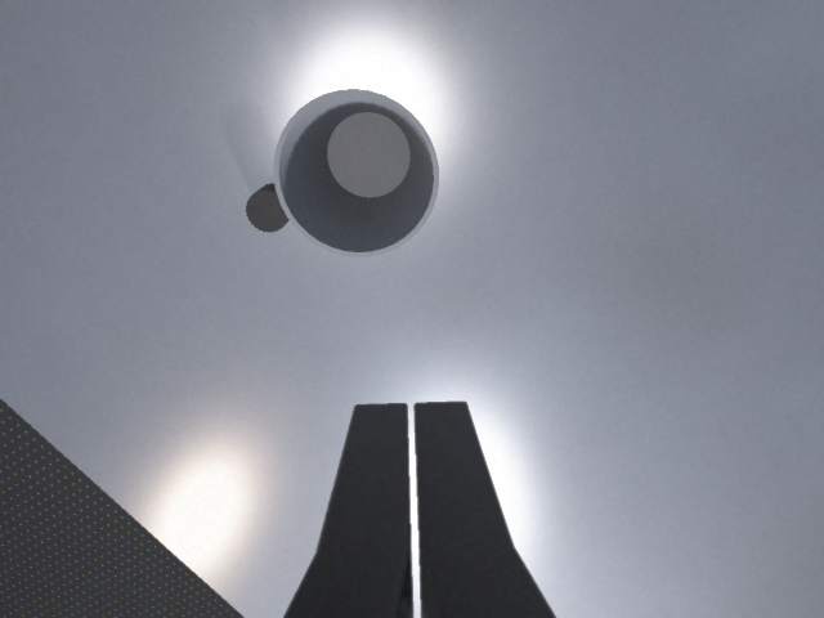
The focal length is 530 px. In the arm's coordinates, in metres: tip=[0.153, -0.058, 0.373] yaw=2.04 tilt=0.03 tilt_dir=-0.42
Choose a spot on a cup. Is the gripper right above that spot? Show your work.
Cup: pixel (355, 173)
Going straight down, the gripper lands at: (413, 170)
Offset right in the image ≈ -0.040 m
Offset up in the image ≈ -0.004 m
Image right, in the arm's axes = (cos(yaw), sin(yaw)) = (cos(2.04), sin(2.04)) = (-0.452, 0.892)
Image up, in the arm's axes = (-sin(yaw), cos(yaw)) = (-0.892, -0.452)
Move = offset right × image right + offset up × image up = -0.040 × (-0.452, 0.892) + (-0.004) × (-0.892, -0.452) = (0.022, -0.034) m
New position = tip + move = (0.153, -0.058) + (0.022, -0.034) = (0.175, -0.092) m
Distance to move = √(0.022² + (-0.034)²) = 0.040 m
Lined up (within 0.02 m)? 0.040 ≥ 0.02, so no
